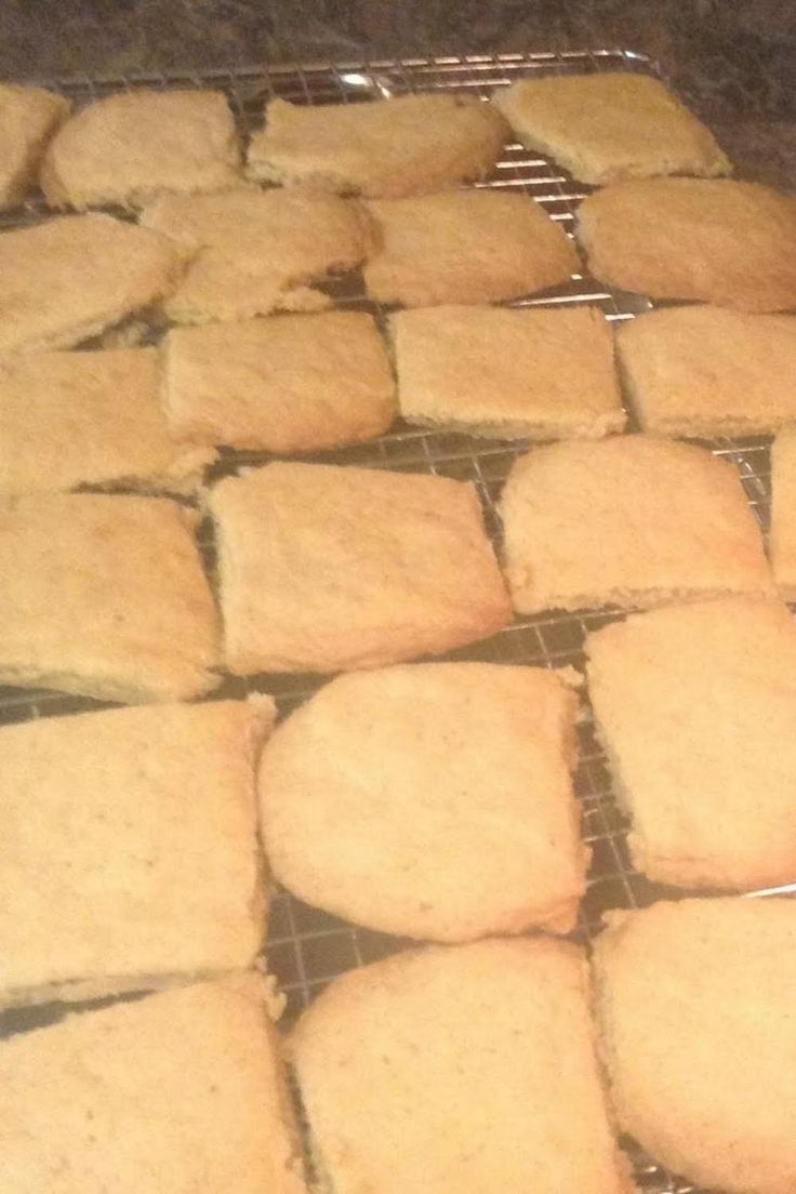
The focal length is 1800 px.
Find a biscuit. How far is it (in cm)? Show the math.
Pixel: (429, 801)
Endpoints: (261, 787), (578, 813)
Span in the image = sqrt((578 - 261)^2 + (813 - 787)^2) = 318 px
Actual span ≈ 6.5 cm
Depth = focal length * actual span / span in the image = 1800 * 6.5 / 318 = 36.8 cm
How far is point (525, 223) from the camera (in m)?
0.463
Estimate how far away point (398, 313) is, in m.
0.443
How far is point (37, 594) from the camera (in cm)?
38.0
